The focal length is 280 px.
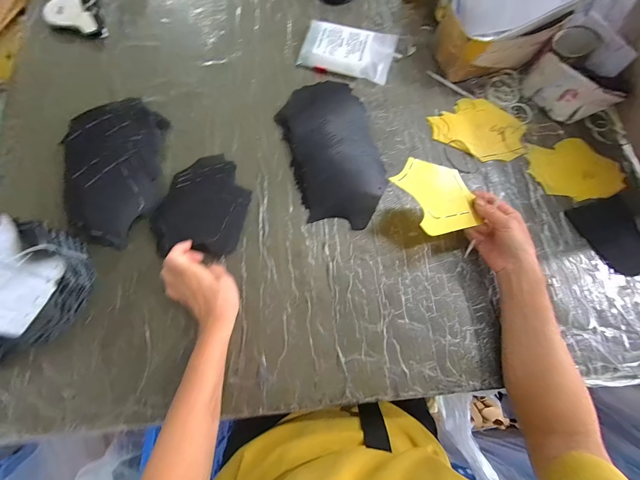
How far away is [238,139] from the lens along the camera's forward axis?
506 millimetres

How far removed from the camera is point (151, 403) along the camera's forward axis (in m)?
0.381

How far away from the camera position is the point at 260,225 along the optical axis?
1.504ft

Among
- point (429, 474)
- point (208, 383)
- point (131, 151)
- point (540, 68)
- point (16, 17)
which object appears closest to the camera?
point (429, 474)

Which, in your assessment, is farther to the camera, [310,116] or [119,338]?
[310,116]

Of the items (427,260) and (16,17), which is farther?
(16,17)

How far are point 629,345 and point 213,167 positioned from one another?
68.1cm

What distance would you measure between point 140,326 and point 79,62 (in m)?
0.537

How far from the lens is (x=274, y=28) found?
574 mm

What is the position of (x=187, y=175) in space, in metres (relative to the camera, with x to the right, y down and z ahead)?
(-0.222, -0.108, 0.470)

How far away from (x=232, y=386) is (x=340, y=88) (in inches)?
20.76

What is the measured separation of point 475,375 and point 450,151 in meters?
0.357

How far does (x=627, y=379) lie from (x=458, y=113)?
1.551 feet

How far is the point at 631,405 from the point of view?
72.7 centimetres

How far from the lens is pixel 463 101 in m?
0.522

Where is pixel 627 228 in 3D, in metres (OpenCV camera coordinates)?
(0.486, -0.019, 0.444)

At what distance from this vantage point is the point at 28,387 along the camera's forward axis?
384 millimetres

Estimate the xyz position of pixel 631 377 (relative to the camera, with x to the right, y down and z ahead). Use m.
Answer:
(0.429, 0.190, 0.387)

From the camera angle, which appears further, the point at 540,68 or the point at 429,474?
the point at 540,68

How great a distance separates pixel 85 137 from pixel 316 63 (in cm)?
41.5

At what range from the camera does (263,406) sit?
377mm

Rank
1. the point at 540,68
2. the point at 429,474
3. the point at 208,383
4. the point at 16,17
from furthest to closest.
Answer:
the point at 16,17
the point at 540,68
the point at 208,383
the point at 429,474

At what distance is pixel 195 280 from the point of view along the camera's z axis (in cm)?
37.4
